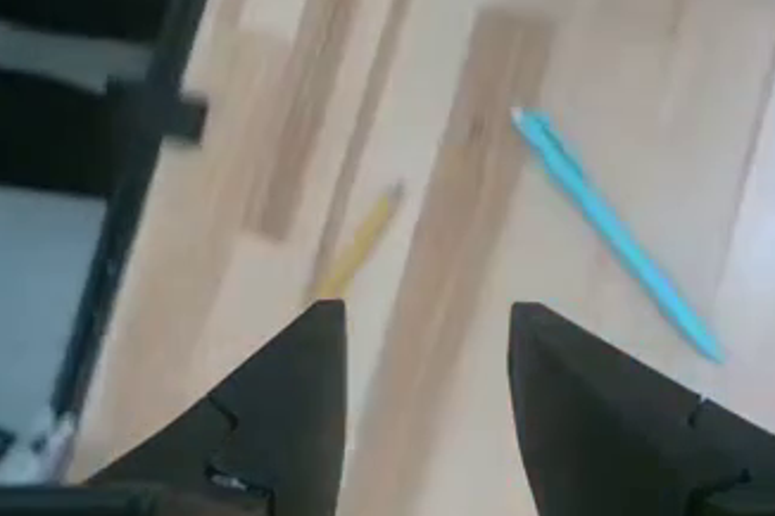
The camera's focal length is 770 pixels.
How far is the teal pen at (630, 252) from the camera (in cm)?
33.3
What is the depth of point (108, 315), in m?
0.401
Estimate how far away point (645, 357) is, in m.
0.336
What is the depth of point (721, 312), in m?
0.330
